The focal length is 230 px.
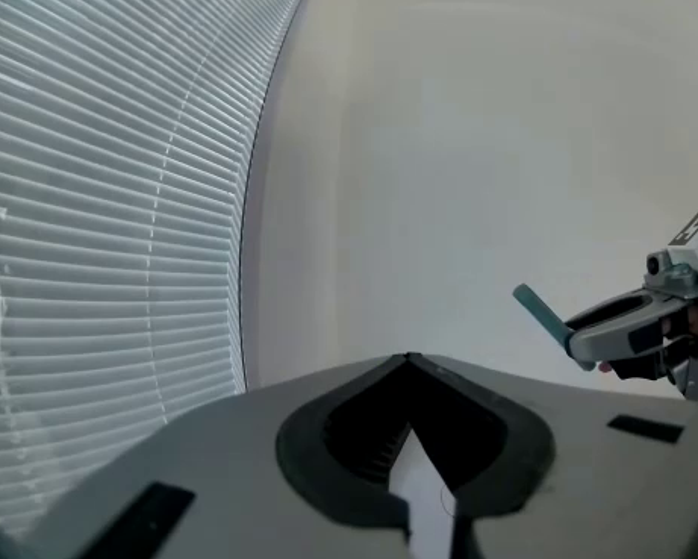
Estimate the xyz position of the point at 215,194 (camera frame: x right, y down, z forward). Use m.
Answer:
(-0.252, -0.147, 0.392)

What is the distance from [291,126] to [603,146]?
787mm

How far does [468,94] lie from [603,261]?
1.840 ft

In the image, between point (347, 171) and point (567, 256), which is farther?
point (347, 171)

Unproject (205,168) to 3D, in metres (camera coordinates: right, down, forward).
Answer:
(-0.268, -0.187, 0.366)

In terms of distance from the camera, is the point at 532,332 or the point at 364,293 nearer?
the point at 532,332

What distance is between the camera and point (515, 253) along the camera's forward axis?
41.8cm

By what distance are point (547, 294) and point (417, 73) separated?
742mm

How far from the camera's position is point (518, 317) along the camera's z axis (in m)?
0.420

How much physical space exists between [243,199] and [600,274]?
2.532 feet

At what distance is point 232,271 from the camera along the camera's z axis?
0.425 m

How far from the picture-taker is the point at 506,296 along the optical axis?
43.3 centimetres

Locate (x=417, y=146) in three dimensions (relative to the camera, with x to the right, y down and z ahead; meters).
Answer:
(0.173, -0.360, 0.530)

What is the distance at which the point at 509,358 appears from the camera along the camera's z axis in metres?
0.431

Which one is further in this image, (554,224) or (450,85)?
(450,85)

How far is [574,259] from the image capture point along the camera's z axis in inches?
13.68

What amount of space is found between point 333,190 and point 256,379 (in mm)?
523

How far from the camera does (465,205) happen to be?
47.3cm

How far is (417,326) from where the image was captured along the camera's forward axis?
545 mm

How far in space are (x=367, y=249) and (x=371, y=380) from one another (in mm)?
542

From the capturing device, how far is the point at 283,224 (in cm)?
50.1
